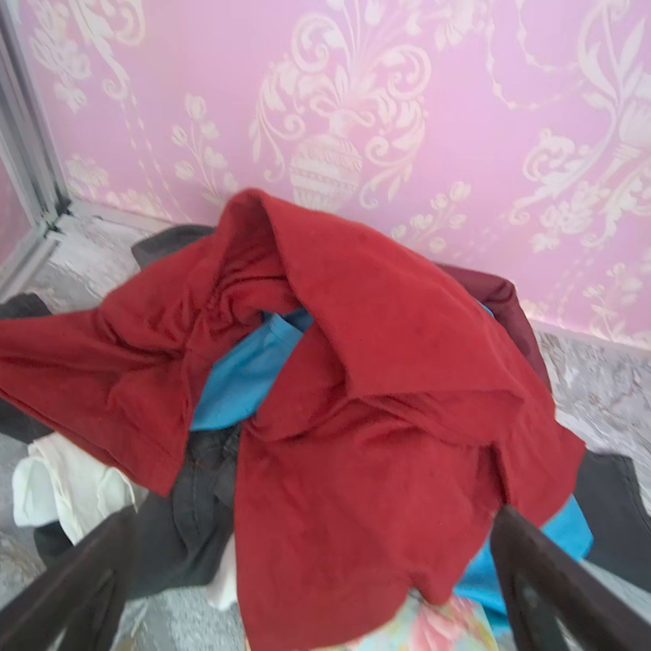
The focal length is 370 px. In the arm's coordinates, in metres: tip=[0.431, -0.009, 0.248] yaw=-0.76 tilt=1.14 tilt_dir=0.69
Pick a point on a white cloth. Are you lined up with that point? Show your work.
White cloth: pixel (66, 486)
Where the gripper would land if it went straight down: (235, 586)
Gap right in the image ≈ -0.113 m
Gap up in the image ≈ 0.047 m
Image right, in the arm's axes = (cos(yaw), sin(yaw)) = (cos(-0.76), sin(-0.76)) = (0.725, -0.689)
Image up, in the arm's axes = (-sin(yaw), cos(yaw)) = (0.689, 0.725)
Move = gap right × image right + gap up × image up = -0.113 × (0.725, -0.689) + 0.047 × (0.689, 0.725) = (-0.050, 0.112) m
Target = tip + move = (0.431, -0.009) + (-0.050, 0.112) = (0.381, 0.103) m
Distance to move = √((-0.050)² + 0.112²) = 0.123 m
Lined up (within 0.02 m)? 0.123 ≥ 0.02, so no
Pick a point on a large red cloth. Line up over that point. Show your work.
Large red cloth: pixel (402, 430)
Where the gripper would land if it went straight down: (235, 586)
Gap right in the image ≈ 0.092 m
Gap up in the image ≈ 0.077 m
Image right, in the arm's axes = (cos(yaw), sin(yaw)) = (cos(-0.76), sin(-0.76)) = (0.725, -0.689)
Image up, in the arm's axes = (-sin(yaw), cos(yaw)) = (0.689, 0.725)
Move = gap right × image right + gap up × image up = 0.092 × (0.725, -0.689) + 0.077 × (0.689, 0.725) = (0.120, -0.008) m
Target = tip + move = (0.431, -0.009) + (0.120, -0.008) = (0.551, -0.017) m
Distance to move = √(0.120² + (-0.008)²) = 0.120 m
Already lined up (within 0.02 m)? 0.120 ≥ 0.02, so no
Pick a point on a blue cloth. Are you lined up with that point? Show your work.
Blue cloth: pixel (565, 530)
Where the gripper would land if it went straight down: (235, 586)
Gap right in the image ≈ 0.304 m
Gap up in the image ≈ 0.043 m
Image right, in the arm's axes = (cos(yaw), sin(yaw)) = (cos(-0.76), sin(-0.76)) = (0.725, -0.689)
Image up, in the arm's axes = (-sin(yaw), cos(yaw)) = (0.689, 0.725)
Move = gap right × image right + gap up × image up = 0.304 × (0.725, -0.689) + 0.043 × (0.689, 0.725) = (0.250, -0.178) m
Target = tip + move = (0.431, -0.009) + (0.250, -0.178) = (0.681, -0.187) m
Distance to move = √(0.250² + (-0.178)²) = 0.307 m
Lined up (within 0.02 m)? 0.307 ≥ 0.02, so no
